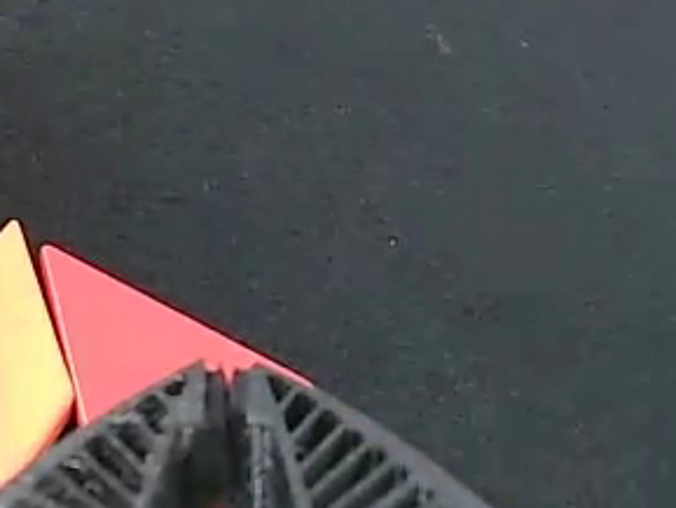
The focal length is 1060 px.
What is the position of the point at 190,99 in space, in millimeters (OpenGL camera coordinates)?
(-38, 40, -269)

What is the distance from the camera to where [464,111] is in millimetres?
289

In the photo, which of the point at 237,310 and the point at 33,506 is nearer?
the point at 33,506

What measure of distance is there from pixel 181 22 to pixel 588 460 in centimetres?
15.5

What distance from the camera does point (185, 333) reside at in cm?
22.7

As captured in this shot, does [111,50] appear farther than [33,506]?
Yes

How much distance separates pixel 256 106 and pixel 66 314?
80 millimetres

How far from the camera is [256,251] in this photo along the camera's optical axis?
24.4 centimetres

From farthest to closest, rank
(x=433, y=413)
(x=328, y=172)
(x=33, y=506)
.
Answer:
(x=328, y=172) > (x=433, y=413) > (x=33, y=506)

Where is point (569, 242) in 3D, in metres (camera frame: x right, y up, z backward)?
(0.058, 0.003, -0.268)

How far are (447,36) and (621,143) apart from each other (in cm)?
5.8

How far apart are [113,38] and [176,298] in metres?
0.084

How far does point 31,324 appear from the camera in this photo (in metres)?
0.221

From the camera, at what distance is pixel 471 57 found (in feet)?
0.999

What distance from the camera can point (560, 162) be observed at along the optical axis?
28.5 cm

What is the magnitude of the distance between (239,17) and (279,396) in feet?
0.612

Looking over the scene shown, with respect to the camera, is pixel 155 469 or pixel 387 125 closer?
pixel 155 469

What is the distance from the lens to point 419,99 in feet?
0.944

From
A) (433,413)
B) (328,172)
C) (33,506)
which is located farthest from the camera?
(328,172)

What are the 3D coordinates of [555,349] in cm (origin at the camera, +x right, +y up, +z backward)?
(5.0, -2.2, -24.7)

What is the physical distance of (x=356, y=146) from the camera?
0.271 meters

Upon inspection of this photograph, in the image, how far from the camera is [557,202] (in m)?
0.275
